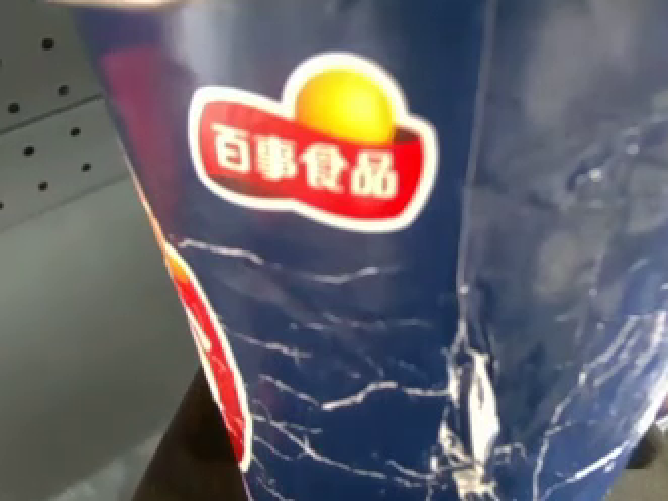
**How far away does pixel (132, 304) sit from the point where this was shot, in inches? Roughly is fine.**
13in

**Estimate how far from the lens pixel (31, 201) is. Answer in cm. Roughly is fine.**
36cm

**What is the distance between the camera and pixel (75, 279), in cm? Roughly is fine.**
34cm

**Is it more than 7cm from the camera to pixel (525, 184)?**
No

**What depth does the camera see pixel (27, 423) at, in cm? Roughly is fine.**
29cm

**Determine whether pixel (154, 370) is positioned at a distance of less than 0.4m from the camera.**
Yes

